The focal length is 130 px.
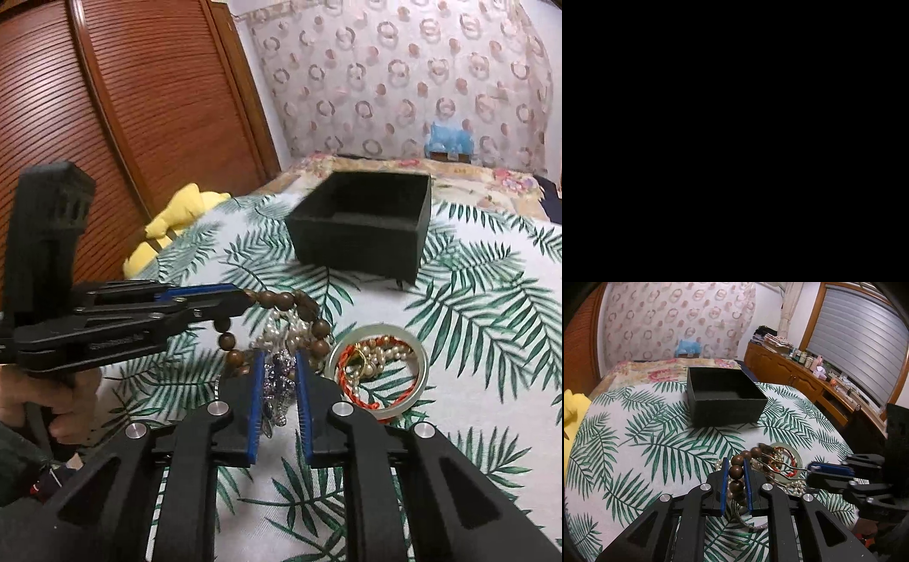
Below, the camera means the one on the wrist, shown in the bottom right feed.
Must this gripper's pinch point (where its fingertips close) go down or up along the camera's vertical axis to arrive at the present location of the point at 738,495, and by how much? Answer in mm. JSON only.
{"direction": "down", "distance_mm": 28}

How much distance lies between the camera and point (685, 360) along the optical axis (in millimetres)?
1161

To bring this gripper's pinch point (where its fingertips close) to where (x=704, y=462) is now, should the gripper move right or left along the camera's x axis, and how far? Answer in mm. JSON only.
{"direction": "left", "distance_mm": 44}

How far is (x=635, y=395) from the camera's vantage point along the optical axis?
232 mm

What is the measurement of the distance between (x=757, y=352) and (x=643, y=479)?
7.085 ft

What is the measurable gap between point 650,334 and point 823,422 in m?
2.137

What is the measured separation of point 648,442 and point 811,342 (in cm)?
218.0

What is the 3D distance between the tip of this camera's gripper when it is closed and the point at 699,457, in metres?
0.072

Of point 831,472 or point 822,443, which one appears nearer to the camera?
point 831,472

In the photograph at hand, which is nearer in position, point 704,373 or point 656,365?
point 704,373

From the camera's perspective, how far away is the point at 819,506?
0.056 meters

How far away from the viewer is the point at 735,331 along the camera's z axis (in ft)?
5.549

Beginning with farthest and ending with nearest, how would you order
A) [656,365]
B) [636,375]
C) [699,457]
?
1. [656,365]
2. [636,375]
3. [699,457]

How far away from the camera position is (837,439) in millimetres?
319

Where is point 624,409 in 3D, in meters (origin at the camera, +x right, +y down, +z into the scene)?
(-0.226, -0.038, 0.195)

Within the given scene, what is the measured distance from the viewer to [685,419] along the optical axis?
0.735ft

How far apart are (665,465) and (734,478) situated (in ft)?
0.347

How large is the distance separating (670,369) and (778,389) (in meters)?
0.997

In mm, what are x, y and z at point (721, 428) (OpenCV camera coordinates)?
(-25, -1, 232)

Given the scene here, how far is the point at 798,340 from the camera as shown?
1.540 metres

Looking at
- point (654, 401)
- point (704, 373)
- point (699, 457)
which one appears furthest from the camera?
point (704, 373)

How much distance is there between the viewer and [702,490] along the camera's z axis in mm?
76

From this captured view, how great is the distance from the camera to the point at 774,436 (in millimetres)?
253

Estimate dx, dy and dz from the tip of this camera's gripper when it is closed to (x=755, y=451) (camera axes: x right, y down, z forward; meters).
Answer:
(0.022, -0.009, 0.017)

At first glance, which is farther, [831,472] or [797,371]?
[797,371]

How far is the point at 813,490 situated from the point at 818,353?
76.93 inches

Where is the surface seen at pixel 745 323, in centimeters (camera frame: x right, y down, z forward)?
(13.9, -169.1, 162.7)
